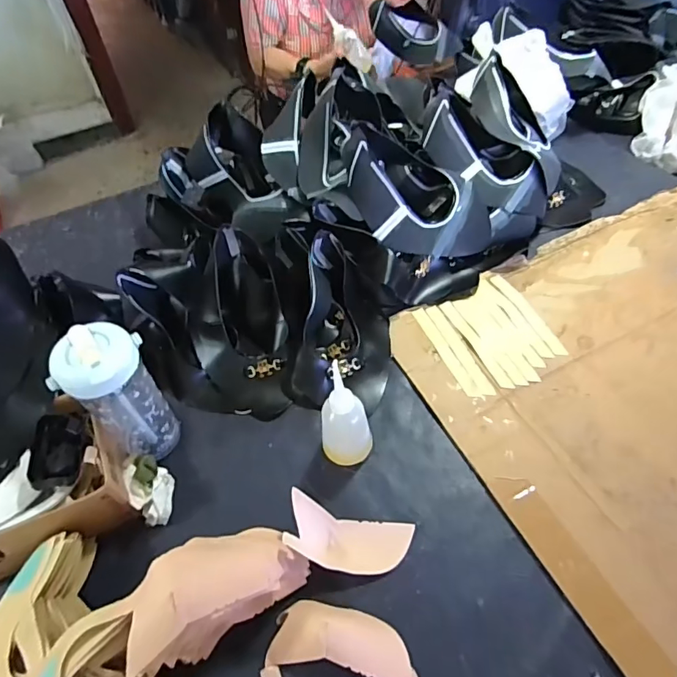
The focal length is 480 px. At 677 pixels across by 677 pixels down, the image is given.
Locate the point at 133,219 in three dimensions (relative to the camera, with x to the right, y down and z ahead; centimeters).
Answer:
(-43.6, -25.1, 101.9)

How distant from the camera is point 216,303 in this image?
70.6 cm

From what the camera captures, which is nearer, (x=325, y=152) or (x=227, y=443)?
(x=227, y=443)

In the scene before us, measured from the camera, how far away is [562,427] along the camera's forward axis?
63.7cm

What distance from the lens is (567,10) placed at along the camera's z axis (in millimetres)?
1247

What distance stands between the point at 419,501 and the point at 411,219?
1.465 feet

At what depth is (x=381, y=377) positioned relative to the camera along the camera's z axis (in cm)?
72.0

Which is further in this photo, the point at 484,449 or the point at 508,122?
the point at 508,122

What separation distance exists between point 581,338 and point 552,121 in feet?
1.852

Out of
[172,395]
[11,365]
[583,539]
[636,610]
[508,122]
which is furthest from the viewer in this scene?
[508,122]

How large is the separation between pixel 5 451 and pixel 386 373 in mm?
506

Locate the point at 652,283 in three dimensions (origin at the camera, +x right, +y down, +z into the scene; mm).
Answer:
(513, -90, 780)

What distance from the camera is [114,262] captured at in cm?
97.5

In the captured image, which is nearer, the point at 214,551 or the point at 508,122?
the point at 214,551

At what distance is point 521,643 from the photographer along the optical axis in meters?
0.503

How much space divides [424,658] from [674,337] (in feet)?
1.881

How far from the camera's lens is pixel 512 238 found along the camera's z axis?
850 mm

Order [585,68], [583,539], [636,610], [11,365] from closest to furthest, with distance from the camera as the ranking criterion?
[636,610] < [583,539] < [11,365] < [585,68]

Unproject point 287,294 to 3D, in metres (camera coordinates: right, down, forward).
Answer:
(-0.087, -0.074, 0.812)

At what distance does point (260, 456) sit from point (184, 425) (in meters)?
0.131

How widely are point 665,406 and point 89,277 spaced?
1008 mm

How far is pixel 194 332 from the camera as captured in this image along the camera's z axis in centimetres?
74.5

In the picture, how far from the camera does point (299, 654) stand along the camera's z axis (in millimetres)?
499
